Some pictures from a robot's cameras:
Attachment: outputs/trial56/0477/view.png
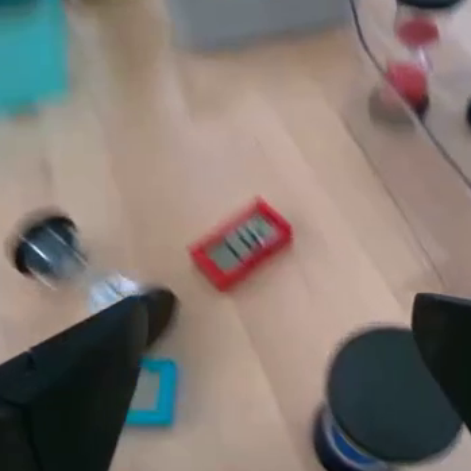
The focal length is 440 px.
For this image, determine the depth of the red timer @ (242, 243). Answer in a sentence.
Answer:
From the lens, the red timer @ (242, 243) is about 29 cm away.
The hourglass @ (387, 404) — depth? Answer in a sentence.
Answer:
The hourglass @ (387, 404) has a depth from the camera of 14 cm.
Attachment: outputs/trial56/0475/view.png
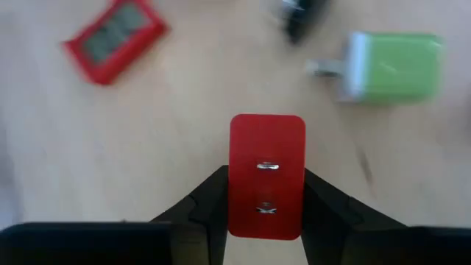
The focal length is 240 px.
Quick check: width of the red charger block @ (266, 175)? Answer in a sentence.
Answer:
The red charger block @ (266, 175) has a width of 3 cm.
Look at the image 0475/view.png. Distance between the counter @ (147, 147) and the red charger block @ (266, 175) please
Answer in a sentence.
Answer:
The Euclidean distance from the counter @ (147, 147) to the red charger block @ (266, 175) measures 11 cm.
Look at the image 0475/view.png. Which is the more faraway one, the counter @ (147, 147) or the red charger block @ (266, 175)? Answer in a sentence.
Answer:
Between the counter @ (147, 147) and the red charger block @ (266, 175), the more distant from the lens is the counter.
